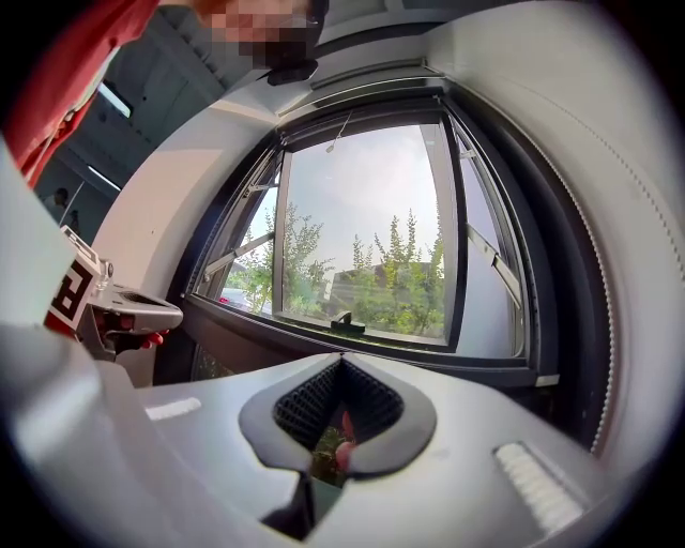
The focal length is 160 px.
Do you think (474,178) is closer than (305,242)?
Yes

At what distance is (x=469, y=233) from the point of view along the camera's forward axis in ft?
1.161

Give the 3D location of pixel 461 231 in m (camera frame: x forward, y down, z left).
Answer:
(0.381, -0.121, -0.332)

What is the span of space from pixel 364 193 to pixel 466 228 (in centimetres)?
34.6

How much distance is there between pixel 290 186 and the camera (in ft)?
2.123

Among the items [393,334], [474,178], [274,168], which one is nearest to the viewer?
[474,178]

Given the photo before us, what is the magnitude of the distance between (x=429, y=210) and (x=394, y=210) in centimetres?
11.3

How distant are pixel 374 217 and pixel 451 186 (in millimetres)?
272

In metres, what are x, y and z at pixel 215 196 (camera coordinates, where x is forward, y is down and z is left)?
(0.412, -0.253, 0.403)

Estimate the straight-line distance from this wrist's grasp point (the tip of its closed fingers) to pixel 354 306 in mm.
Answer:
459

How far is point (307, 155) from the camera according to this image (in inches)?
24.20

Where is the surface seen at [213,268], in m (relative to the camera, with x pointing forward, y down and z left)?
(0.422, -0.022, 0.393)

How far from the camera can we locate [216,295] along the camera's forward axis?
0.454 meters

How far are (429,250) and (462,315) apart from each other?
0.213 m

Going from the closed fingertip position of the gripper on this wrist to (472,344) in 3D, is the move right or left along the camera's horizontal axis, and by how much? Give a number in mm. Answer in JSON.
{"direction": "right", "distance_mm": 355}

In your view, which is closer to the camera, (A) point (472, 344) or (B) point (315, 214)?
(A) point (472, 344)

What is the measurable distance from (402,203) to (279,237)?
49.0cm

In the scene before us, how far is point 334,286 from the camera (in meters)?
0.587

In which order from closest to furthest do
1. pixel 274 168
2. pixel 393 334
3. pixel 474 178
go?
pixel 474 178 < pixel 393 334 < pixel 274 168

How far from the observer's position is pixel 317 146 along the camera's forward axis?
1.959 feet

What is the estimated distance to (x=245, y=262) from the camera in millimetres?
542

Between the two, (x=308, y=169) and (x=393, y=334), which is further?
(x=308, y=169)

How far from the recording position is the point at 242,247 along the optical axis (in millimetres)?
516

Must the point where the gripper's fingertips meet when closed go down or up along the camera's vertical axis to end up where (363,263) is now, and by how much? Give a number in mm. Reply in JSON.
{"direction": "up", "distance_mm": 92}

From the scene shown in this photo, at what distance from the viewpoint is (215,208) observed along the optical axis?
1.338ft

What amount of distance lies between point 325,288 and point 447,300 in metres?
0.412

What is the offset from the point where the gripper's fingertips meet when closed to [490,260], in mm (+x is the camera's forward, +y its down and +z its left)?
(133, -81, -285)
